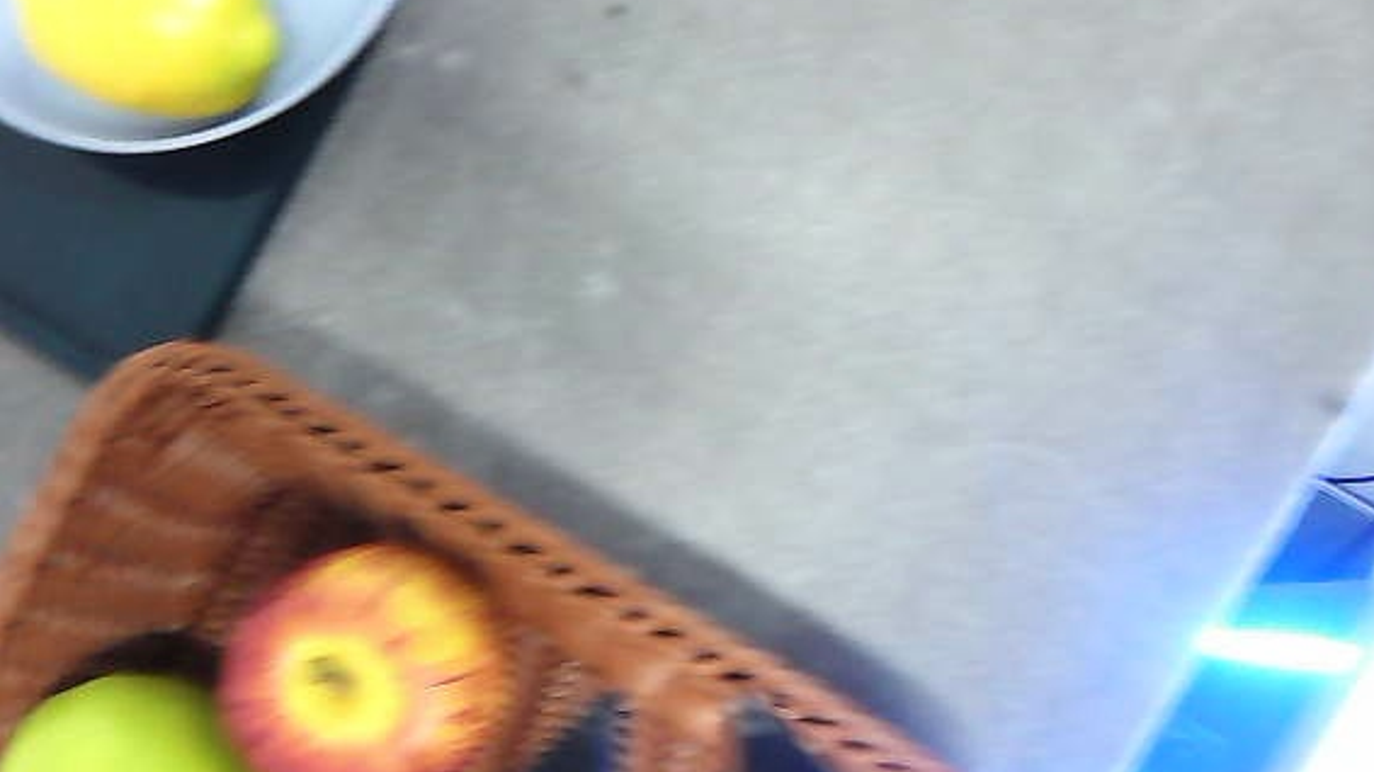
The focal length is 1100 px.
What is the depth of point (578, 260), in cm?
35.7
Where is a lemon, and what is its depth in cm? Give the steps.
Location: (142, 13)
Edge pixels: (20, 20), (273, 20)
Span in pixels = 273 - 20 = 253 px
Real span ≈ 7.2 cm
Distance = focal length * real span / span in pixels = 1100 * 7.2 / 253 = 31.3 cm
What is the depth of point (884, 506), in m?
0.34
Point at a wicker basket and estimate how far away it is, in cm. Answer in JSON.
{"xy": [202, 474], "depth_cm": 34.4}
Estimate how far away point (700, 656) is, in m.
0.30
